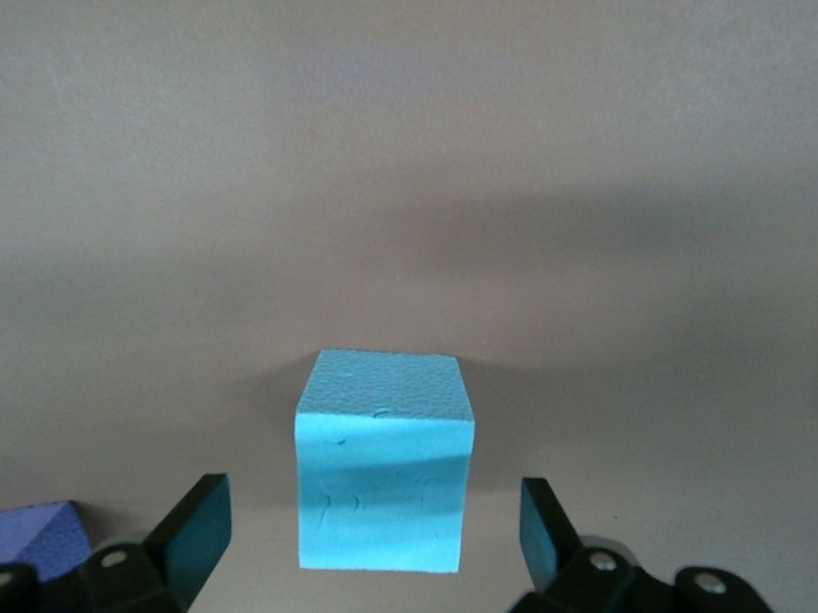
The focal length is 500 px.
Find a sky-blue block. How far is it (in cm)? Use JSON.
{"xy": [385, 420], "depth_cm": 16.2}
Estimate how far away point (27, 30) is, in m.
0.179
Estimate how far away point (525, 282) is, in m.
0.209
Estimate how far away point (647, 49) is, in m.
0.184
